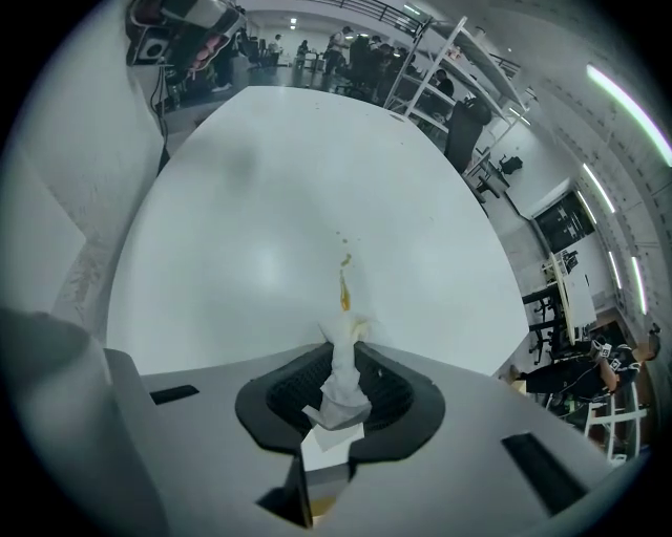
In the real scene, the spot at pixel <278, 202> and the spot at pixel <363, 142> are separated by 22 cm, point to point.
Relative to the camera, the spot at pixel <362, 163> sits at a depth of 21 cm.
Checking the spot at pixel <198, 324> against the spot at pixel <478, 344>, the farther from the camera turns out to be the spot at pixel <478, 344>.
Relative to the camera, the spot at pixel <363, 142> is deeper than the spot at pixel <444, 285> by 9 cm.
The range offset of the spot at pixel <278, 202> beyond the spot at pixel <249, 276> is 3 cm.
